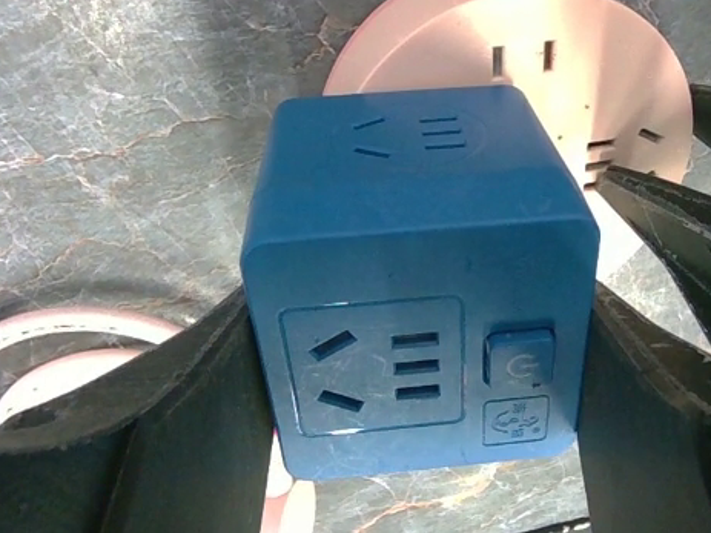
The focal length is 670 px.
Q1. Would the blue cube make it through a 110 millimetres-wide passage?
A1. yes

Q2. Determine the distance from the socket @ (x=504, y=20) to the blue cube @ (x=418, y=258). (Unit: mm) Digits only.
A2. 69

